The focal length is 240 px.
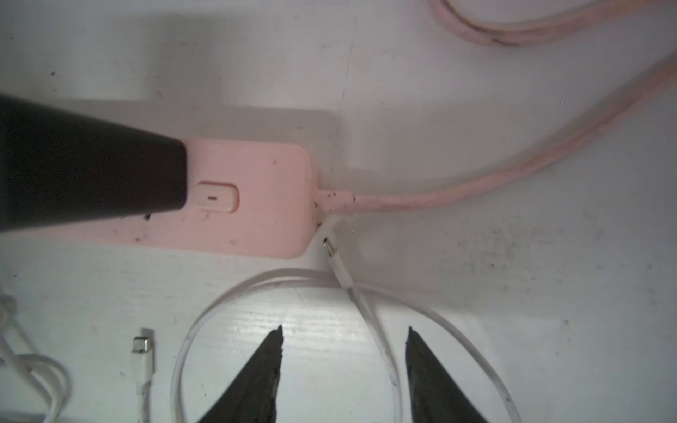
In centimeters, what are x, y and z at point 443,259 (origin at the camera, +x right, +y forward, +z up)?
(5.2, 12.1, -2.3)

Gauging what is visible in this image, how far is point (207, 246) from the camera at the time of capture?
0.100 meters

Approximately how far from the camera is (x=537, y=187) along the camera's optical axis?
0.114 metres

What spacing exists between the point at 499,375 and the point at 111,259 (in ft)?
0.722

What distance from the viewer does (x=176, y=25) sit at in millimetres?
119

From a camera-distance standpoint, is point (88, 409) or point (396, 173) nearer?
point (396, 173)

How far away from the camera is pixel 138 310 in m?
0.136

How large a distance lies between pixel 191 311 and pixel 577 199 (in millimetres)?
207

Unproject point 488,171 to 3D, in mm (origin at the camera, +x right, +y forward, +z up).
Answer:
(71, 115, 17)

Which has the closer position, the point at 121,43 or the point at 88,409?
the point at 121,43

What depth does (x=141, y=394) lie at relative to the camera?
140 millimetres

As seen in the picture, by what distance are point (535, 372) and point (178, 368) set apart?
0.195 m

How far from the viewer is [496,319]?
4.80 inches

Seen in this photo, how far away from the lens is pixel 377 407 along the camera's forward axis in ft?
0.429

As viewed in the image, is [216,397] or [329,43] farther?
[216,397]

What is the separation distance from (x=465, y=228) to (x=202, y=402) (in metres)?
0.173

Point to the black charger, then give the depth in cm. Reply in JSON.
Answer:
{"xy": [91, 165], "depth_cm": 6.0}

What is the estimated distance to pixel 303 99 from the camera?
0.387ft
